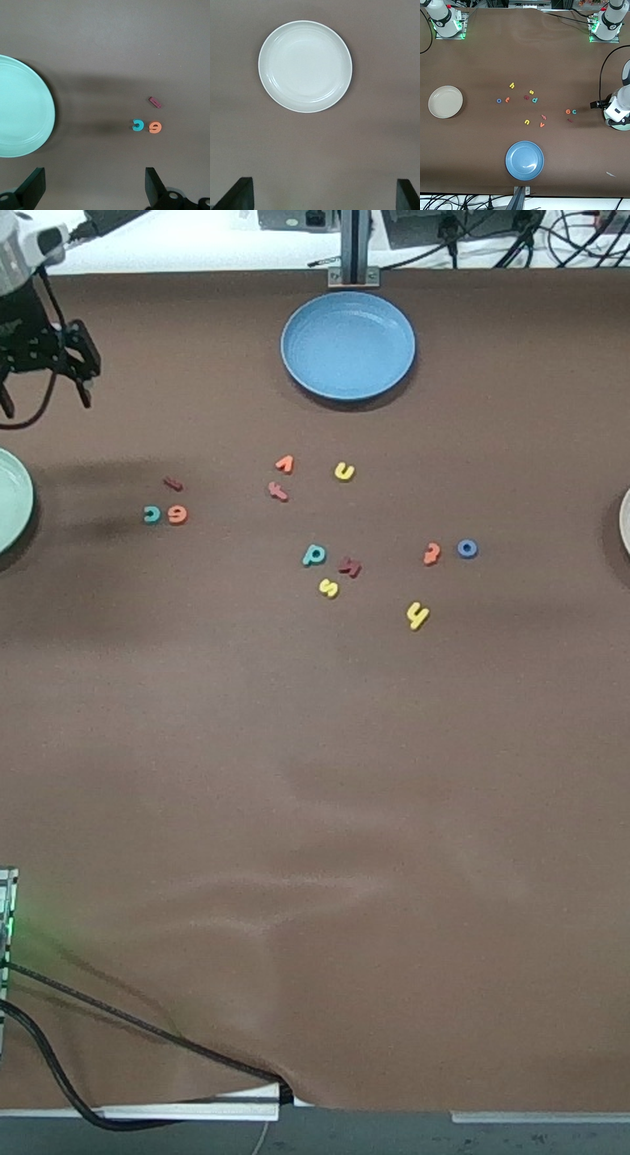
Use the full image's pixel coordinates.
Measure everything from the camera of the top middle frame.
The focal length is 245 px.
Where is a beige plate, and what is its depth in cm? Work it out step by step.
Pixel: (305, 65)
Opposite edges: (258, 66), (352, 66)
Apparent size = 352 - 258 = 94 px
Real size ≈ 20.1 cm
Distance from the camera = focal length * real size / apparent size = 245 * 20.1 / 94 = 52.4 cm
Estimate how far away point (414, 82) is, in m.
0.55
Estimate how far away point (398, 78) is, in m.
0.55
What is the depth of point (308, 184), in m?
0.64
